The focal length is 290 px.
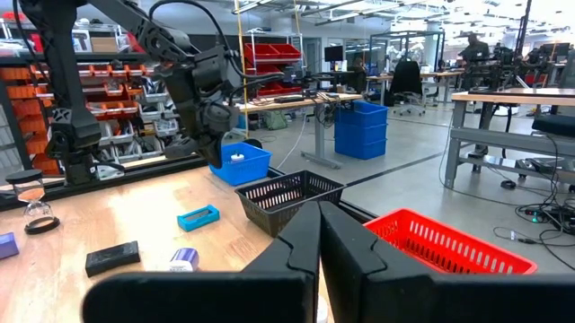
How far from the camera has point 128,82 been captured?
2.192 m

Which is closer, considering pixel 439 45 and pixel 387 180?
pixel 387 180

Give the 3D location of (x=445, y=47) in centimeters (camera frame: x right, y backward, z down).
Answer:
(266.8, -493.2, -200.0)

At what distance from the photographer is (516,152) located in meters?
2.656

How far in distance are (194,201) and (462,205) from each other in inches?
87.93

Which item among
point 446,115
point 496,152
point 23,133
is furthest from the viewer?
point 446,115

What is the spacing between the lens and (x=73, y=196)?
61.5 centimetres

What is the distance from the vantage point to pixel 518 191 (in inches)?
92.81

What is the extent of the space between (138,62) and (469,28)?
4908 mm

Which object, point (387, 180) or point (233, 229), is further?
point (387, 180)

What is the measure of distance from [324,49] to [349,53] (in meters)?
0.507

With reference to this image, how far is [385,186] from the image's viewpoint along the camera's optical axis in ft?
8.537

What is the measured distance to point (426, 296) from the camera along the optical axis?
37mm

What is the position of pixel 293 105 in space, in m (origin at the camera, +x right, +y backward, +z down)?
(0.039, -2.634, -0.529)

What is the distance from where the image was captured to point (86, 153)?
2.043ft

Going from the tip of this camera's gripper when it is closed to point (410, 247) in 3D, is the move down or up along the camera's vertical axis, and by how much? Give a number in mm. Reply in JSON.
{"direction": "down", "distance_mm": 91}

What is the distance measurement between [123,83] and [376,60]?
4.271m

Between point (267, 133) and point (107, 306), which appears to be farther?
point (267, 133)

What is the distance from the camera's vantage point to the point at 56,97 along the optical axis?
568mm

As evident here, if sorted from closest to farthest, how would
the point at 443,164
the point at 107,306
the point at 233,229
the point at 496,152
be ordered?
the point at 107,306 → the point at 233,229 → the point at 496,152 → the point at 443,164

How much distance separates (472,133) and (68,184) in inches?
102.09

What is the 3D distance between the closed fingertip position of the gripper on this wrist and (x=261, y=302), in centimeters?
7.5

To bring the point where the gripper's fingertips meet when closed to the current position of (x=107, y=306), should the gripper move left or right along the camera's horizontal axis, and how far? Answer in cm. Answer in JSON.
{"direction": "left", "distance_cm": 3.3}

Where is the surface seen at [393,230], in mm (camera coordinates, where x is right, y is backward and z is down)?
(135, -375, 85)

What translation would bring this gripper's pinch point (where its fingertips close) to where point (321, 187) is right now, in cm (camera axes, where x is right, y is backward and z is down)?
(4.7, -41.5, 2.5)

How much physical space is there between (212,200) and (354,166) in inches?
105.96

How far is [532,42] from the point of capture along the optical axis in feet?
14.257
